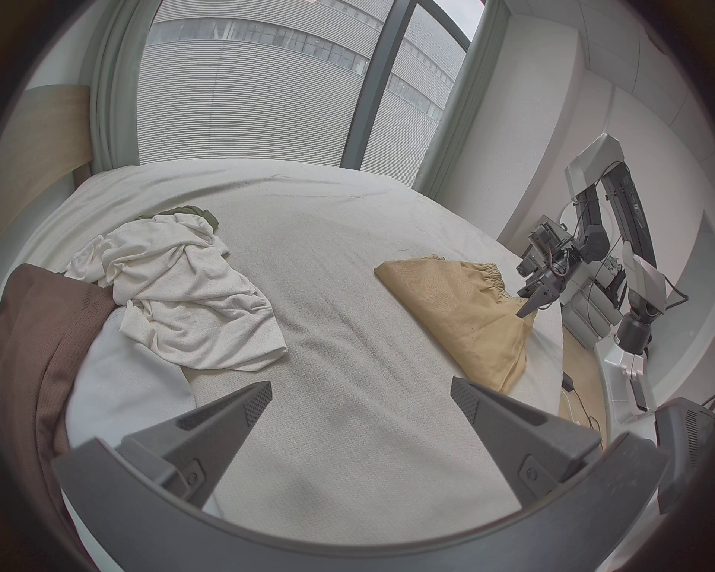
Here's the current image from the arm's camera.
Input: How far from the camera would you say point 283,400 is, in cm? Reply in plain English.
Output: Measured from the camera, point 283,400 is 14.6 cm away.
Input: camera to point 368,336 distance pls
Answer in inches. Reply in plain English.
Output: In this image, the depth of point 368,336 is roughly 9.0 in.
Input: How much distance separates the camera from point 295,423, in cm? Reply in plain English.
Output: Measured from the camera, point 295,423 is 13.5 cm away.
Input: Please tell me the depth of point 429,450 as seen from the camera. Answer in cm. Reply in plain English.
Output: The range from the camera to point 429,450 is 13.8 cm.
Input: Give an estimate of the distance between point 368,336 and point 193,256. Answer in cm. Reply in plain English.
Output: A string stretched from point 368,336 to point 193,256 would measure 22.7 cm.
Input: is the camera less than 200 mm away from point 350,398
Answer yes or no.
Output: yes
